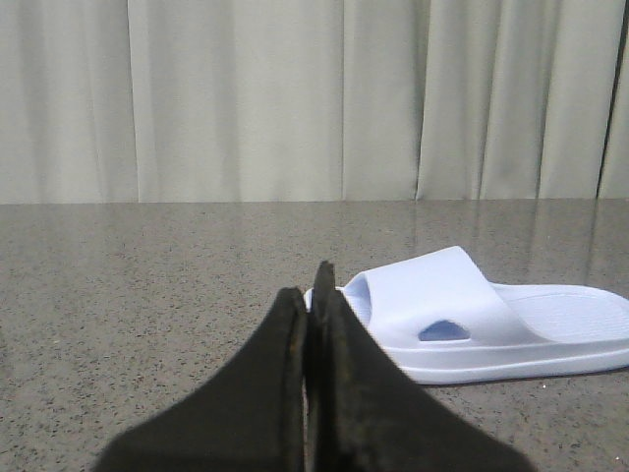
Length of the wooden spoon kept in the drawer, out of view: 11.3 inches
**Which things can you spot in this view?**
A white slipper, dark gripper fingers, a pale curtain

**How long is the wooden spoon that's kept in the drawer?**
The wooden spoon is 11.3 inches long.

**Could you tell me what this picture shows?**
A white open-toed slipper lies on a speckled surface in front of a pale curtain, with dark gripper fingers in the foreground.

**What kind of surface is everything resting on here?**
A speckled grey-brown surface

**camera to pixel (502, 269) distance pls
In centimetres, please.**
47.8 cm.

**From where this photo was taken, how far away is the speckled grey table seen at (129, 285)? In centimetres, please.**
44.3 cm.

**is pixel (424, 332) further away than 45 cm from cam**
Nope.

